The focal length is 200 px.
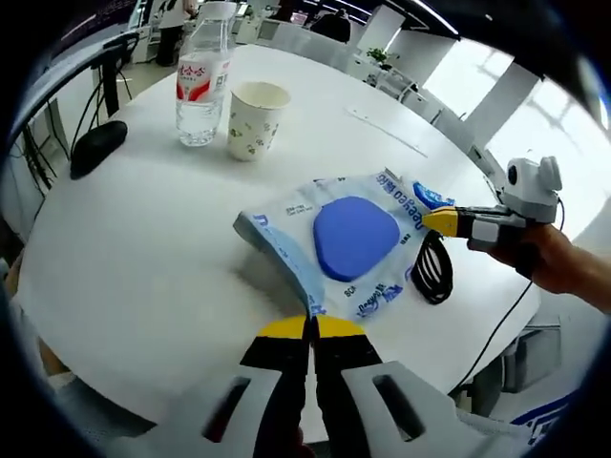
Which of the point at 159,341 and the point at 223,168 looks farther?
the point at 223,168

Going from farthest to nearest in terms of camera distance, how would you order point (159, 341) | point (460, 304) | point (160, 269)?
point (460, 304)
point (160, 269)
point (159, 341)

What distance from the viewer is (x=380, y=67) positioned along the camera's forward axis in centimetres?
238.3

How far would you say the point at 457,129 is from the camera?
1.19m

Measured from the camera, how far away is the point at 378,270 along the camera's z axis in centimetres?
17.3

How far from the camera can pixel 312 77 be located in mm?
519

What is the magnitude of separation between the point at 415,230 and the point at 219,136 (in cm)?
27.2

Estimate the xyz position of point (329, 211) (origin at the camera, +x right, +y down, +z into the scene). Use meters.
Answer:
(0.017, -0.015, 0.189)

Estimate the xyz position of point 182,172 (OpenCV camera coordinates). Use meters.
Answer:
(-0.138, -0.059, 0.179)

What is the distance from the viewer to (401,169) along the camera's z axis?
14.51 inches

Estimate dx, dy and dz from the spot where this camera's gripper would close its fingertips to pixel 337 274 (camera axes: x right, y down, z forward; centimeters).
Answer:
(2.4, -1.2, 3.7)

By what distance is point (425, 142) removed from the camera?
593 mm

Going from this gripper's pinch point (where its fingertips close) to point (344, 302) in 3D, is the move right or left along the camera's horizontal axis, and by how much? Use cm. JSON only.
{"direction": "right", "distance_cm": 2.7}

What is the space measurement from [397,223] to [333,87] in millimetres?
536

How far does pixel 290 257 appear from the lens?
5.23 inches

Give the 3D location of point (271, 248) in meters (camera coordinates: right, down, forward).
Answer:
(-0.026, 0.014, 0.130)

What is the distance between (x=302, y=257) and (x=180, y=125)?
0.661ft

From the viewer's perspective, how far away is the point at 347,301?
0.14m

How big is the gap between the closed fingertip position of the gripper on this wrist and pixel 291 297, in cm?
4.0

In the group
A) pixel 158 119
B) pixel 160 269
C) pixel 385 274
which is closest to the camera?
pixel 160 269

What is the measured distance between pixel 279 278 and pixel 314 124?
0.28 m

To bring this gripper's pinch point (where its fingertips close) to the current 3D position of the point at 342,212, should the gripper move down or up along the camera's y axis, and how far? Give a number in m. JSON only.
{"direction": "up", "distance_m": 0.065}

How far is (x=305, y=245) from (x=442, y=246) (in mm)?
233

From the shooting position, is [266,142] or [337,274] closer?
[337,274]

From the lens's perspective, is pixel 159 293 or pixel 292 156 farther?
pixel 292 156

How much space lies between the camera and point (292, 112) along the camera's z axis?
0.33 m

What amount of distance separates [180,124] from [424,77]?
487.2cm
